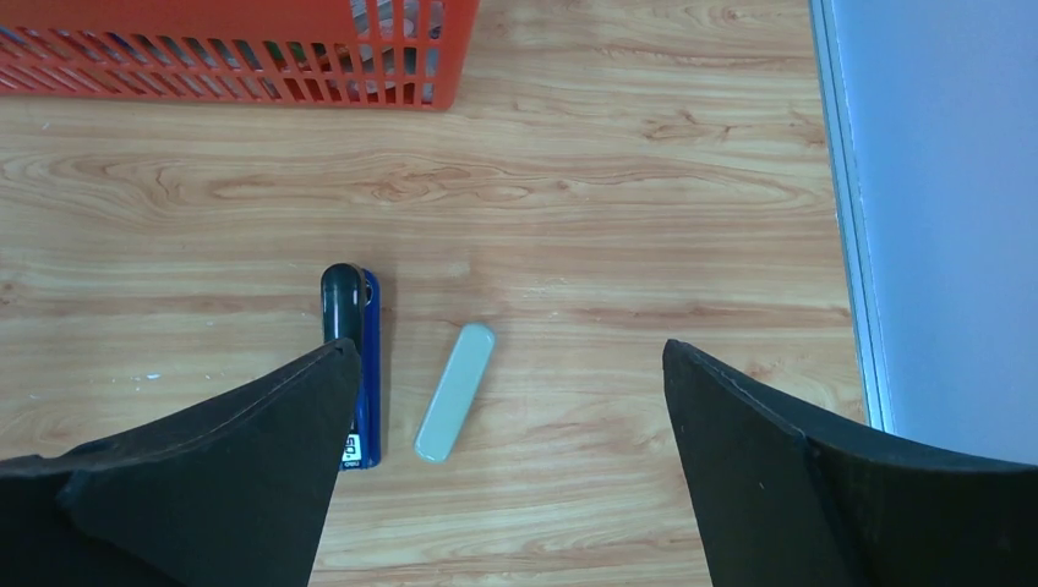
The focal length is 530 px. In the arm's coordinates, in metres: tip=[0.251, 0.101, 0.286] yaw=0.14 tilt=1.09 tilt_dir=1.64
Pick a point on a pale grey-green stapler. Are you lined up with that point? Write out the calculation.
Pale grey-green stapler: at (455, 391)
Where the gripper would land if it went straight down: (467, 381)
Gap right in the image ≈ -0.008 m
Gap up in the image ≈ -0.007 m
Image right, in the arm's axes = (cos(yaw), sin(yaw)) = (cos(0.14), sin(0.14)) = (0.990, 0.140)
Image up, in the arm's axes = (-sin(yaw), cos(yaw)) = (-0.140, 0.990)
Move = gap right × image right + gap up × image up = -0.008 × (0.990, 0.140) + (-0.007) × (-0.140, 0.990) = (-0.007, -0.008) m
Target = tip + move = (0.251, 0.101) + (-0.007, -0.008) = (0.244, 0.093) m
Distance to move = √((-0.007)² + (-0.008)²) = 0.011 m
Lined up (within 0.02 m)? 0.011 < 0.02, so yes
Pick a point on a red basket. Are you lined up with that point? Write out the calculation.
Red basket: at (245, 61)
Where the gripper would land if it went straight down: (467, 381)
Gap right in the image ≈ -0.156 m
Gap up in the image ≈ 0.212 m
Image right, in the arm's axes = (cos(yaw), sin(yaw)) = (cos(0.14), sin(0.14)) = (0.990, 0.140)
Image up, in the arm's axes = (-sin(yaw), cos(yaw)) = (-0.140, 0.990)
Move = gap right × image right + gap up × image up = -0.156 × (0.990, 0.140) + 0.212 × (-0.140, 0.990) = (-0.184, 0.188) m
Target = tip + move = (0.251, 0.101) + (-0.184, 0.188) = (0.067, 0.289) m
Distance to move = √((-0.184)² + 0.188²) = 0.263 m
Lined up (within 0.02 m)? 0.263 ≥ 0.02, so no
